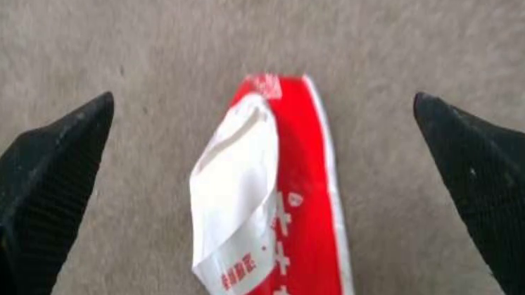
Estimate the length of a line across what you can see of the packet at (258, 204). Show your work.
True size ≈ 9.3 cm
Edge pixels: (191, 213), (339, 195)
Apparent size = √((339 − 191)² + (213 − 195)²) = 149 px
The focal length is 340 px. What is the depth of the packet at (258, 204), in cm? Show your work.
Distance = focal length × true size / apparent size = 340 × 9.3 / 149 = 21.2 cm
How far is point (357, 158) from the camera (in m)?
0.24
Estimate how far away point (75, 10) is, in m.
0.32
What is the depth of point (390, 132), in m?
0.24
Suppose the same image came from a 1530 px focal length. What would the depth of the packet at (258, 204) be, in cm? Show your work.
Distance = focal length × true size / apparent size = 1530 × 9.3 / 149 = 95.5 cm
